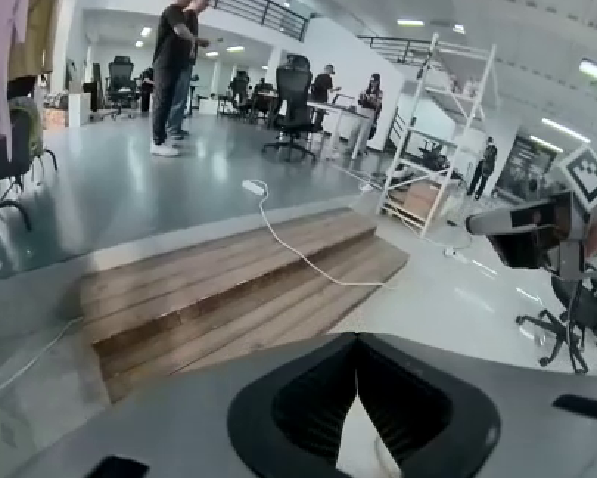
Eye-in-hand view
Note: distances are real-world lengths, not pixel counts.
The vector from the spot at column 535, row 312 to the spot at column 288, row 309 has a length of 1.858 meters.
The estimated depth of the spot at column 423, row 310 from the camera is 1.106 meters.
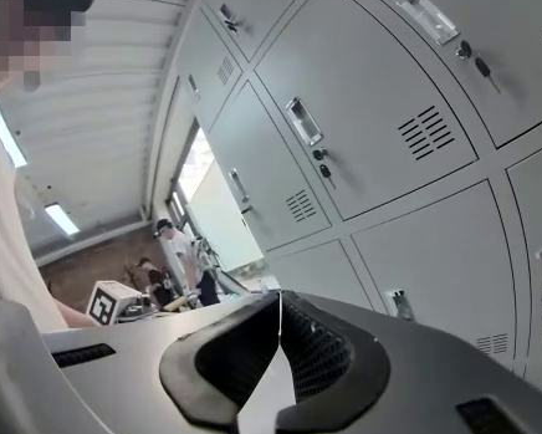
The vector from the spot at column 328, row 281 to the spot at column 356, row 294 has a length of 0.070 meters.
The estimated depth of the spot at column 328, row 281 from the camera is 0.427 meters.
